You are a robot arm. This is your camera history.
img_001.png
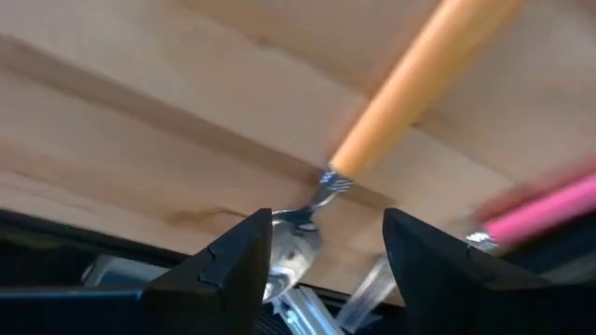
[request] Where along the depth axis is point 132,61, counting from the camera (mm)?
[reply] About 109 mm.
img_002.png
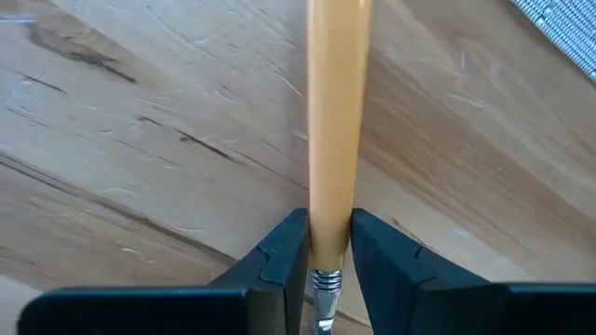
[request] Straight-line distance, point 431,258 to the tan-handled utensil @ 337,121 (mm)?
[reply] About 41 mm.
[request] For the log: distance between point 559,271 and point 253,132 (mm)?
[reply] About 141 mm.
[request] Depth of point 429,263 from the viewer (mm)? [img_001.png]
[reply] About 76 mm.
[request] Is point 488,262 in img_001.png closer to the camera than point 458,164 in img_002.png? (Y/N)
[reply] Y.
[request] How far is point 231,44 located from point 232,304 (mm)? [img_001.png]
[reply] About 83 mm.
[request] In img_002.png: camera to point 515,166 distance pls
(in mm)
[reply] About 115 mm.
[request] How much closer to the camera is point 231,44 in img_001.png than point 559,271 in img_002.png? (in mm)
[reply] 23 mm.
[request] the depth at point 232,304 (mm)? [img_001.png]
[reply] About 64 mm.
